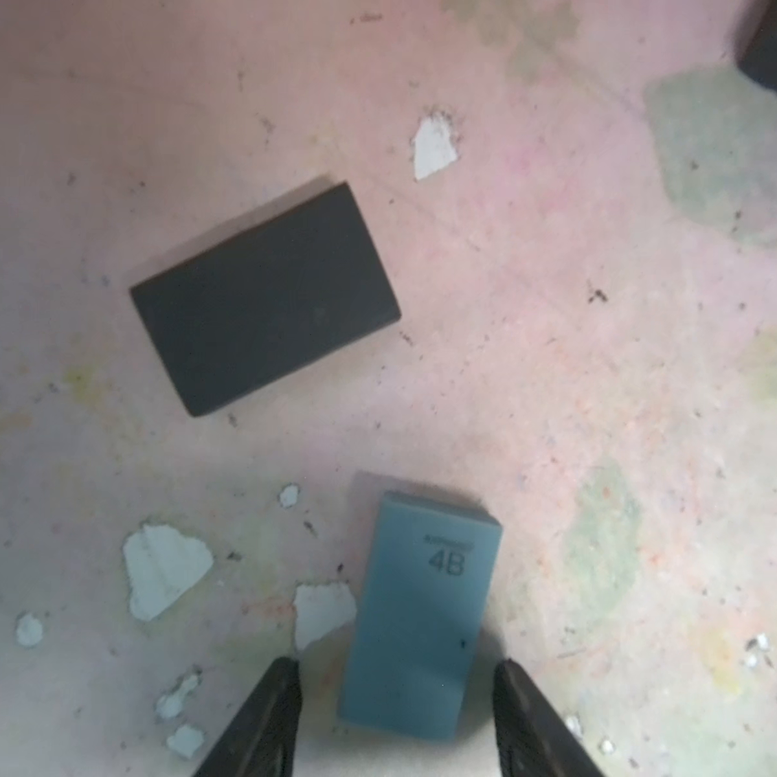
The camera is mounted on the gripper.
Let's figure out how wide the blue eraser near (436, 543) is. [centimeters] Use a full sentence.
The width across the blue eraser near (436, 543) works out to 2.3 centimeters.
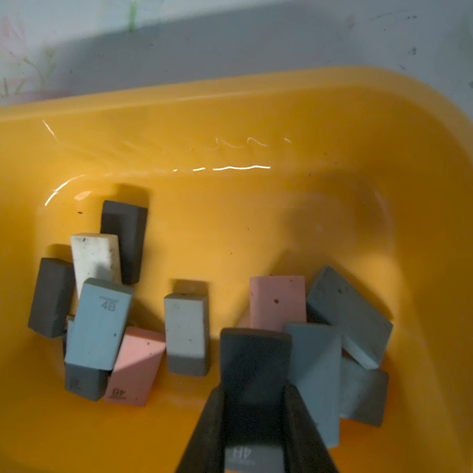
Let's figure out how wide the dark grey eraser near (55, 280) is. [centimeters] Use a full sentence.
The width across the dark grey eraser near (55, 280) works out to 2.5 centimeters.
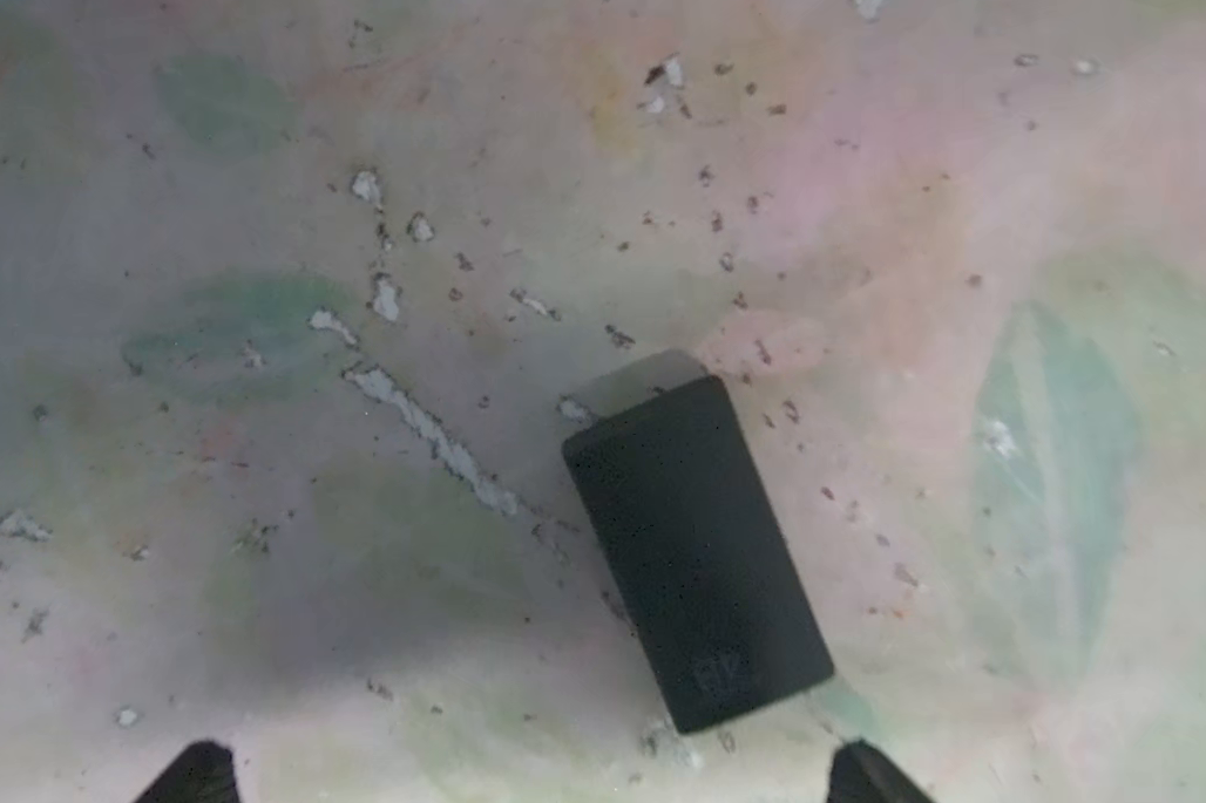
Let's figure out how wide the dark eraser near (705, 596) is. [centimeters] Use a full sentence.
The width across the dark eraser near (705, 596) works out to 2.4 centimeters.
